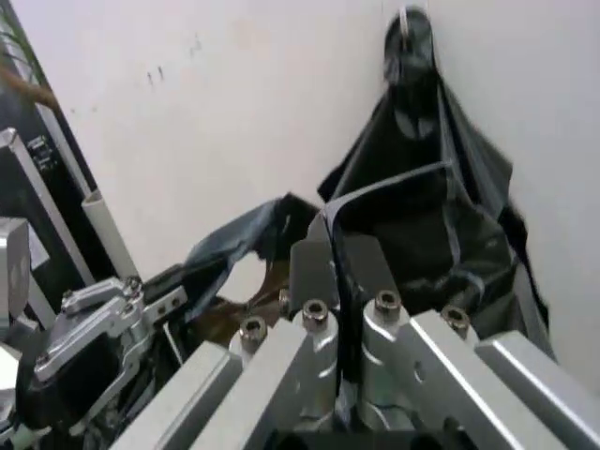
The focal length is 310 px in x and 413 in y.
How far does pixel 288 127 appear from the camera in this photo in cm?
50.5

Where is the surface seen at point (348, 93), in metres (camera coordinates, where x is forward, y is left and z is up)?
(0.448, -0.076, 0.148)

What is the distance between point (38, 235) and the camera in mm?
1015

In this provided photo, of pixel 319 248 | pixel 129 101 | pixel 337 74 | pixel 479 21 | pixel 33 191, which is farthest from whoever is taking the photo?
pixel 33 191

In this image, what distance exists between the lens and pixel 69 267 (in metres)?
1.087

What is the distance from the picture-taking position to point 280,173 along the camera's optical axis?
1.779 feet

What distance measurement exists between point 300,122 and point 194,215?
0.307 metres

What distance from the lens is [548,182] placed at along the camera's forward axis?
0.389 meters

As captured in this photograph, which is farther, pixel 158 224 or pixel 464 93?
pixel 158 224

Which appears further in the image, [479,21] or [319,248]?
[479,21]

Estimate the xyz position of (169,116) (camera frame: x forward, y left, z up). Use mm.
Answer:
(593, 248, 163)

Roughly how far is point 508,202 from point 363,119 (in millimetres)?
207

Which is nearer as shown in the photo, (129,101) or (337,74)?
(337,74)

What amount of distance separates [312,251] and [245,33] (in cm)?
43.8

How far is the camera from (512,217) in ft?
1.071

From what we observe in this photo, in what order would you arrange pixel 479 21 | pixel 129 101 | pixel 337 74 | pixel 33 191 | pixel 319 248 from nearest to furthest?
pixel 319 248, pixel 479 21, pixel 337 74, pixel 129 101, pixel 33 191

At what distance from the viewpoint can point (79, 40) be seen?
23.91 inches

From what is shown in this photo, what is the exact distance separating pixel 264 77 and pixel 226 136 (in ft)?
0.388

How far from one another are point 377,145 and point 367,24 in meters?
0.121

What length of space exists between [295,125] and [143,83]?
1.044 ft

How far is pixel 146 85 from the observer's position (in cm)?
58.5

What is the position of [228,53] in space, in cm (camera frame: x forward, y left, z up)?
(49.8, 11.2, 21.4)

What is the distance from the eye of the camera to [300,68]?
0.462 meters
